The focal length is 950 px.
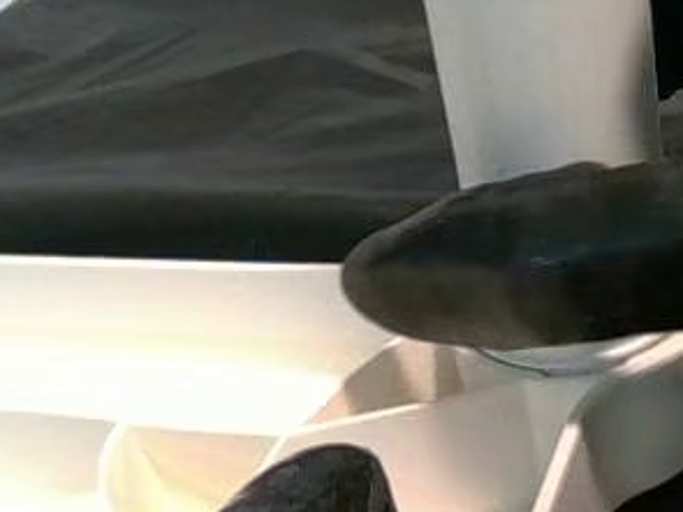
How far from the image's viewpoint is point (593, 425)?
169mm

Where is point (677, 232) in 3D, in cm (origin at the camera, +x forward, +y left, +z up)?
(12.3, -4.5, 0.3)

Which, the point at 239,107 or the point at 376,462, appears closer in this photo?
the point at 376,462

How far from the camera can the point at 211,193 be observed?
323 millimetres

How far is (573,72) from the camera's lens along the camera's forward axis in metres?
0.152

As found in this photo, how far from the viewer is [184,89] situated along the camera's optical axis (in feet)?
1.404

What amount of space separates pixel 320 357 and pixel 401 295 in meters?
0.061

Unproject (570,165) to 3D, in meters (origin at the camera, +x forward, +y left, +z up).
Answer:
(0.152, -0.038, 0.015)

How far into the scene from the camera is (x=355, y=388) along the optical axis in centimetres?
19.8

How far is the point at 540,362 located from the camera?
17.5 cm

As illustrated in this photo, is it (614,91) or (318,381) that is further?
(318,381)

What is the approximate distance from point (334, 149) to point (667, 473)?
191 mm

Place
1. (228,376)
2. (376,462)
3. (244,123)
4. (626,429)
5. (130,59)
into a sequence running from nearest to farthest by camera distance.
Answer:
(376,462)
(626,429)
(228,376)
(244,123)
(130,59)

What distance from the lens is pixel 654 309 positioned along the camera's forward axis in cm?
12.7

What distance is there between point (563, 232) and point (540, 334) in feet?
0.053

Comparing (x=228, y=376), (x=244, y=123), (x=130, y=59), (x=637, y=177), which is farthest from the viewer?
(x=130, y=59)

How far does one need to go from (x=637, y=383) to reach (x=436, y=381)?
44 mm

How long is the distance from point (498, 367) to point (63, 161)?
27.1 cm

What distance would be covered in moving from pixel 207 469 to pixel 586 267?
106 millimetres

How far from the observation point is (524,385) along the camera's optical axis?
0.573 ft

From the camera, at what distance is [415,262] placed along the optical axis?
0.492ft

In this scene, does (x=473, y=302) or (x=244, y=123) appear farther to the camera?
(x=244, y=123)

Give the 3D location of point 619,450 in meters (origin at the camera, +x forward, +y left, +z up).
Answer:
(0.176, -0.054, -0.038)
